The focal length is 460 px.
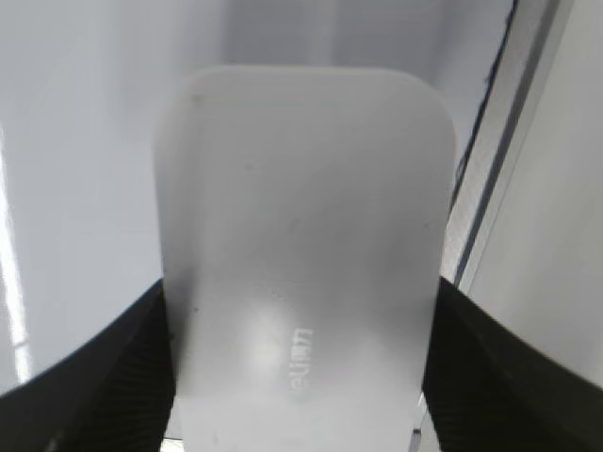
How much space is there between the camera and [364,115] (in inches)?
3.82

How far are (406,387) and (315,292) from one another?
1.40 inches

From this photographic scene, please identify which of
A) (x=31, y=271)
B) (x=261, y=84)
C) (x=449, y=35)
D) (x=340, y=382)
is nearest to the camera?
(x=261, y=84)

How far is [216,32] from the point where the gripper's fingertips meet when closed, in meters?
0.108

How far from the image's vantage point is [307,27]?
17.0cm

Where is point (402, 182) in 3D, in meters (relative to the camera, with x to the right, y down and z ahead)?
(0.022, -0.006, 0.102)

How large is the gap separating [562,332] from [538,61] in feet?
0.439

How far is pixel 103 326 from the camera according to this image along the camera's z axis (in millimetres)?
223

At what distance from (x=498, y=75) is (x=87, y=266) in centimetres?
19.1

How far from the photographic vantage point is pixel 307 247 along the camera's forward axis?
10.4 centimetres

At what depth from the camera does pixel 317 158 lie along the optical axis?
0.099m

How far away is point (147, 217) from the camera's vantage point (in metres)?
0.200

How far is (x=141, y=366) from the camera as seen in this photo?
8.7cm

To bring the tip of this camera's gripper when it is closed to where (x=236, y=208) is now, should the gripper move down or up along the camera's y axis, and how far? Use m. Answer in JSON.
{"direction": "up", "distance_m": 0.026}

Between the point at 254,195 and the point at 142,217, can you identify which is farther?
the point at 142,217

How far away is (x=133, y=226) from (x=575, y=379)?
0.175 metres

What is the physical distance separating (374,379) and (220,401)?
39mm

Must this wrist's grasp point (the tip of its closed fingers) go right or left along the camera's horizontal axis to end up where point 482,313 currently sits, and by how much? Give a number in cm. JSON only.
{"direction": "right", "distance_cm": 3.8}

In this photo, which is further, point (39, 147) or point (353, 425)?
point (39, 147)

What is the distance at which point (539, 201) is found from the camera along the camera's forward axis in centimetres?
20.1

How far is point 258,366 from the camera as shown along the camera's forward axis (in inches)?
4.44

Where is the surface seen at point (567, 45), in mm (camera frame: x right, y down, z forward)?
(99, -61, 175)

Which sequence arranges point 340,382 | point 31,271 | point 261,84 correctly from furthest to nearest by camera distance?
point 31,271 > point 340,382 > point 261,84

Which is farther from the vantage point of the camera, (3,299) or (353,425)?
(3,299)

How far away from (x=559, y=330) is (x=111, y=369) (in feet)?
0.724

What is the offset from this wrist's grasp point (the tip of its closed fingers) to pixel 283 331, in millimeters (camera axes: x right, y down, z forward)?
(-4, 4, -11)

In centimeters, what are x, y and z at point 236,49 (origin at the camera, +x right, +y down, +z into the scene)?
(-2.5, -6.0, 17.3)
